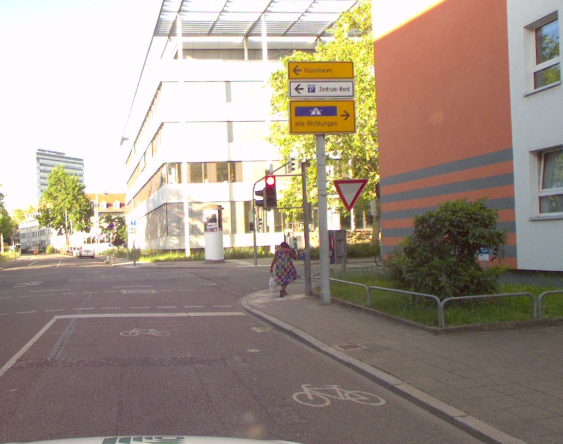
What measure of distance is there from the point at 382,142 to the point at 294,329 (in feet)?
35.9

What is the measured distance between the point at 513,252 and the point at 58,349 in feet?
36.1

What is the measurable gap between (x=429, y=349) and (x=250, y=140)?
142ft

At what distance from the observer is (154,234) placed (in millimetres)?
54309

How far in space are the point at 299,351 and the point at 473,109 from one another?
9739 mm

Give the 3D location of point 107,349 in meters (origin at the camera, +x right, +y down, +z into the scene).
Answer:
(-2.59, 1.90, 7.15)

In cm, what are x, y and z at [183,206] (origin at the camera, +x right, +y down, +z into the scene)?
(-922, -141, 4670)

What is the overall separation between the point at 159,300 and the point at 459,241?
7412 millimetres

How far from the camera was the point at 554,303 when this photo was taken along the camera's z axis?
9644 mm

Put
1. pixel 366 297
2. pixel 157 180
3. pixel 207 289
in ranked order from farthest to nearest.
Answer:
pixel 157 180, pixel 207 289, pixel 366 297

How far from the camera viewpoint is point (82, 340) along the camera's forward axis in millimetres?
7672

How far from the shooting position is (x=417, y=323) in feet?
29.4

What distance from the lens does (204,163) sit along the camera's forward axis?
52519mm

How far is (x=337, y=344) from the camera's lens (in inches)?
314

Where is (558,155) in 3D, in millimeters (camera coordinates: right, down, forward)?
(5780, -1427, 13546)

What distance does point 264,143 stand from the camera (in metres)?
49.7

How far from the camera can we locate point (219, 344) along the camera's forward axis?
7871 millimetres

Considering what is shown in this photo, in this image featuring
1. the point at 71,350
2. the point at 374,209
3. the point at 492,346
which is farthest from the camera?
the point at 374,209

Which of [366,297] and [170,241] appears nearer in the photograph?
[366,297]

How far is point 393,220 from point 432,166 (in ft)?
8.10

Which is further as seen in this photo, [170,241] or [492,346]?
[170,241]

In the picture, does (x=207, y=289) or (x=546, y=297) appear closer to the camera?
(x=546, y=297)

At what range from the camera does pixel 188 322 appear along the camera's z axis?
9.88 meters
